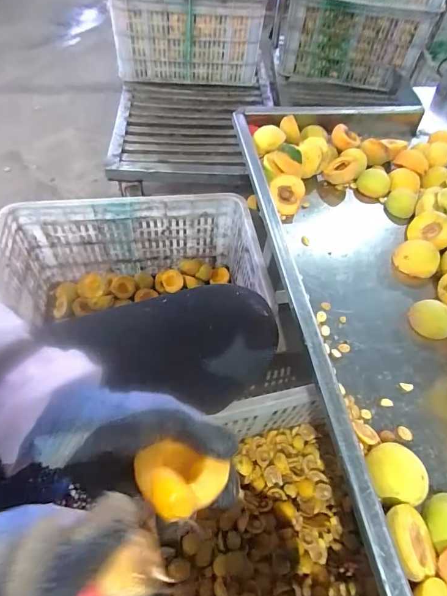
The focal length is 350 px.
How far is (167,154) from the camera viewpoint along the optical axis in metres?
1.087

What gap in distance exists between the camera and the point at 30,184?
1185 millimetres

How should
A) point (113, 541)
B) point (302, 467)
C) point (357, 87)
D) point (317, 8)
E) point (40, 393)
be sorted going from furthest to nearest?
point (357, 87), point (317, 8), point (302, 467), point (40, 393), point (113, 541)

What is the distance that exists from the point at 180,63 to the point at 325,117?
0.772 m

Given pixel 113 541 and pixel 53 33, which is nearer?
pixel 113 541

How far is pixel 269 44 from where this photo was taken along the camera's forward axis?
5.111 ft

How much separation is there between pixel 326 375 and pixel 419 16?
137.9cm

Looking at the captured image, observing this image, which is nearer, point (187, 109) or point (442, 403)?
point (442, 403)

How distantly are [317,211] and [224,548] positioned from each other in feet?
1.880

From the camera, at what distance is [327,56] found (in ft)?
4.394

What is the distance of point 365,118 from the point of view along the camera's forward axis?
2.450ft

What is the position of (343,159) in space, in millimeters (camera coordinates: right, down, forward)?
(220, -255, 653)

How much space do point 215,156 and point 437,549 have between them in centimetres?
104.1

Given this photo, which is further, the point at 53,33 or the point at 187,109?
the point at 53,33

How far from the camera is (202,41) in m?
1.185

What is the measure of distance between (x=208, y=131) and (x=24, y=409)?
3.666ft

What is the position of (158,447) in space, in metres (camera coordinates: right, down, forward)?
(-0.047, 0.107, 0.254)

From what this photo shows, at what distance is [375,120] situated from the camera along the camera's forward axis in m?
0.762

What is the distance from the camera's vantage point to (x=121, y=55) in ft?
3.961

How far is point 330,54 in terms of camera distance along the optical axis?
1327mm

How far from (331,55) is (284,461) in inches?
55.84

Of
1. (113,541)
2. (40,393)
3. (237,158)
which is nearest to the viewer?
(113,541)

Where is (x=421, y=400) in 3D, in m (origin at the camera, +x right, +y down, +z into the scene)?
(0.238, 0.123, 0.428)
